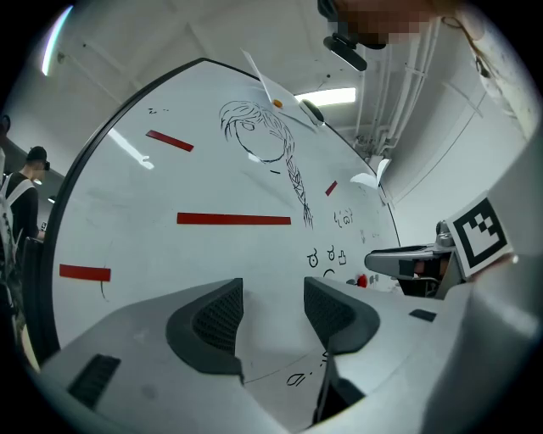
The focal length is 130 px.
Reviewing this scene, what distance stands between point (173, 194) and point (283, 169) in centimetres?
15.6

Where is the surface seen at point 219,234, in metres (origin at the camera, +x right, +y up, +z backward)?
(-0.051, -0.017, -0.115)

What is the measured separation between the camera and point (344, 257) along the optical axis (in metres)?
0.211

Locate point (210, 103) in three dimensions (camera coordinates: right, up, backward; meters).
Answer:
(-0.107, 0.193, -0.163)

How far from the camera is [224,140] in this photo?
154 millimetres

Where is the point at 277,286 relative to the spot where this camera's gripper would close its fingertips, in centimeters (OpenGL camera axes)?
(-0.4, -2.2, -1.8)

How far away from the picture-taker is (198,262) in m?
0.098

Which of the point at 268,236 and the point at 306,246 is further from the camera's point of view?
the point at 306,246

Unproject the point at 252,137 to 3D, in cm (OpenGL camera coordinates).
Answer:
(-3.4, 12.7, -18.5)

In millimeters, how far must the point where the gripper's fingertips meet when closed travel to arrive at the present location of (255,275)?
28

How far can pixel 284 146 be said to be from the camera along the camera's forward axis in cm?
22.4

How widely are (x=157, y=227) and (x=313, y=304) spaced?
0.139 meters

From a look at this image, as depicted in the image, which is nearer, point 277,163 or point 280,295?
point 280,295

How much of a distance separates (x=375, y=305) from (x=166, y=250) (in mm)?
145

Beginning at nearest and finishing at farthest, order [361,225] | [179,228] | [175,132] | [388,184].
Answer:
1. [179,228]
2. [175,132]
3. [361,225]
4. [388,184]

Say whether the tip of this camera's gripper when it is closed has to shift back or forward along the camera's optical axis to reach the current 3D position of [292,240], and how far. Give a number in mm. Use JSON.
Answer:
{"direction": "forward", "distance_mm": 50}

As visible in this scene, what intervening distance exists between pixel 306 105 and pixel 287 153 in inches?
12.92

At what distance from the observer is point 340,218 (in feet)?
0.806

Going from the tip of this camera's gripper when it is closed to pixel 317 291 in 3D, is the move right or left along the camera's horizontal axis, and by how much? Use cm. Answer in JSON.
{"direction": "right", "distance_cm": 2.2}

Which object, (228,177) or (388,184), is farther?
(388,184)

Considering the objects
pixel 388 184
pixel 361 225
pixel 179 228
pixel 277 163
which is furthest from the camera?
pixel 388 184

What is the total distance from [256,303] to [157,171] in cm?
16.4

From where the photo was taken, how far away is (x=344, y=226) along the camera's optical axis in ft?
0.801

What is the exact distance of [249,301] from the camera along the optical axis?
10.8 centimetres

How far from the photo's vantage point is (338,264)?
0.643 feet

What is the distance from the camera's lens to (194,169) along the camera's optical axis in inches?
4.76

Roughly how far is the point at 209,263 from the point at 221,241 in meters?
0.023
